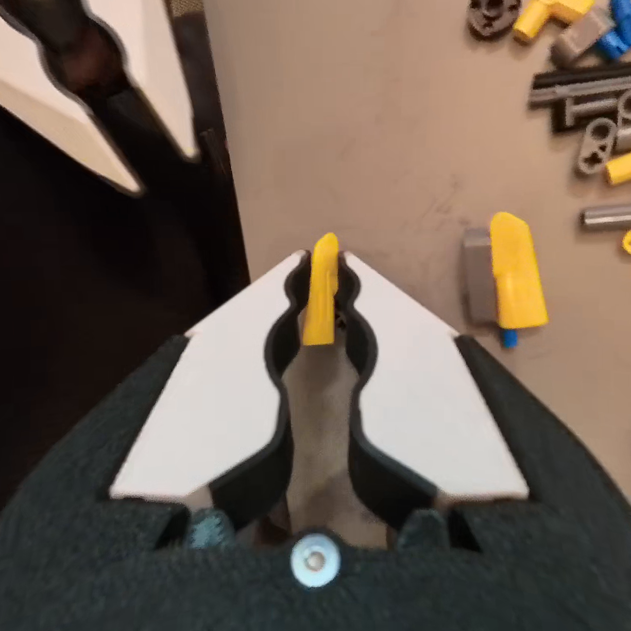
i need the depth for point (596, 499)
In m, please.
0.063 m
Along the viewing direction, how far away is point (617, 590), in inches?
2.1 in
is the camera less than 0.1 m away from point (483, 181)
no
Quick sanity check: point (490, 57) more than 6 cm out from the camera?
yes
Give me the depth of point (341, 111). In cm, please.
15.3 cm
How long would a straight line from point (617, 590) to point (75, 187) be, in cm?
27.0 cm
